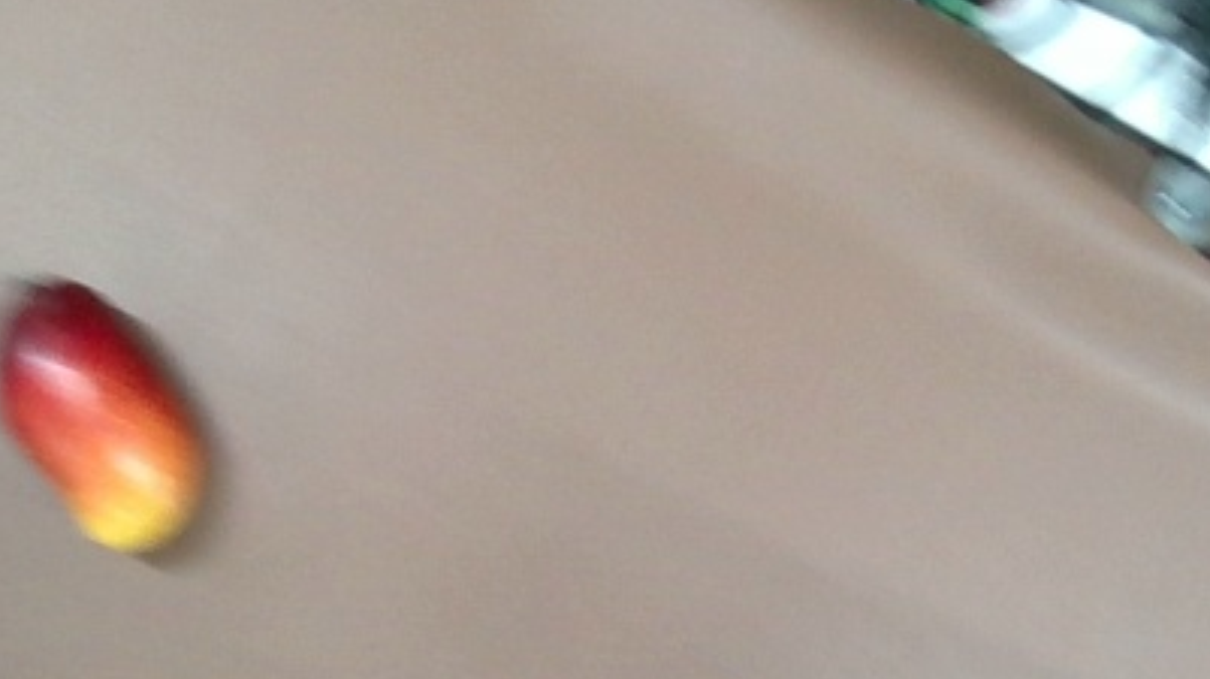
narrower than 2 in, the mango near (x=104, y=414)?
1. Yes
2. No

2

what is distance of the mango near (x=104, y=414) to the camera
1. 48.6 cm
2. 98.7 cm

1

